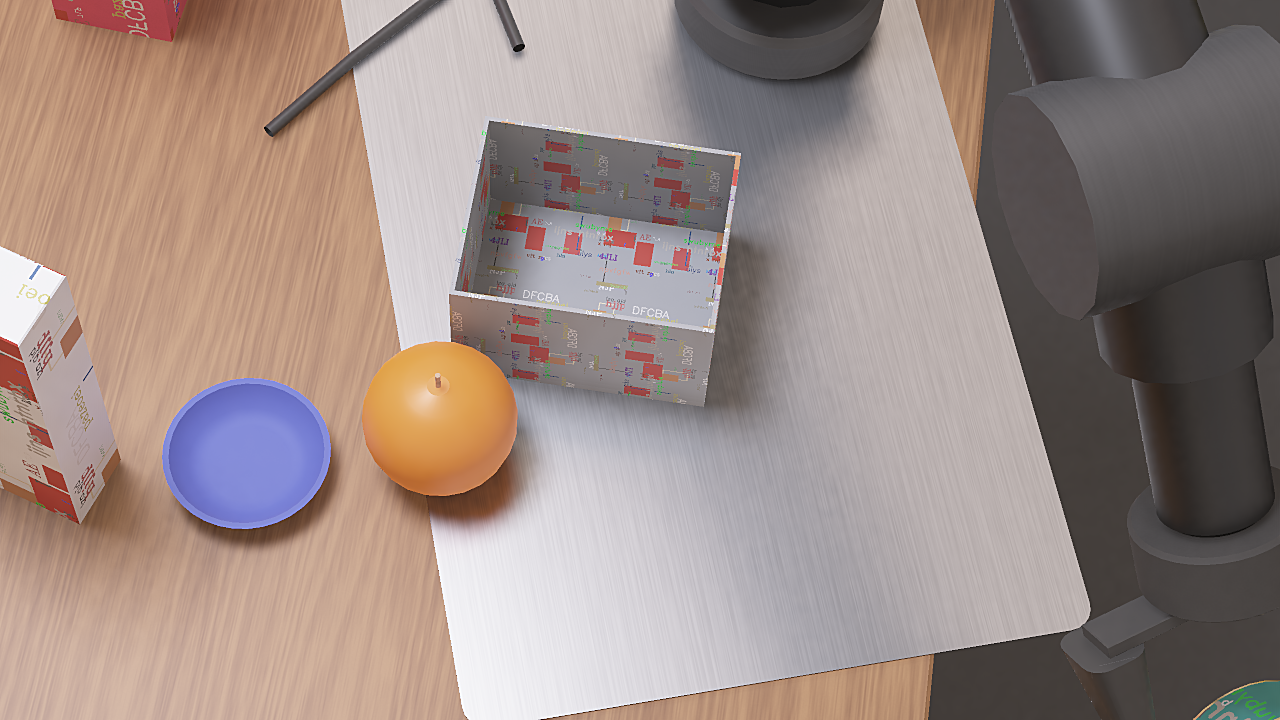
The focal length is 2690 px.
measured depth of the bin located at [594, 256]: 1.33 m
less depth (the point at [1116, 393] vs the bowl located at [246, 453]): The bowl located at [246, 453]
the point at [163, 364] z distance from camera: 1.30 m
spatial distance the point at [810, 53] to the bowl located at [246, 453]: 0.35 m
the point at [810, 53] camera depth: 1.36 m
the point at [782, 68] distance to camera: 1.37 m
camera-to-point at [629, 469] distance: 1.28 m
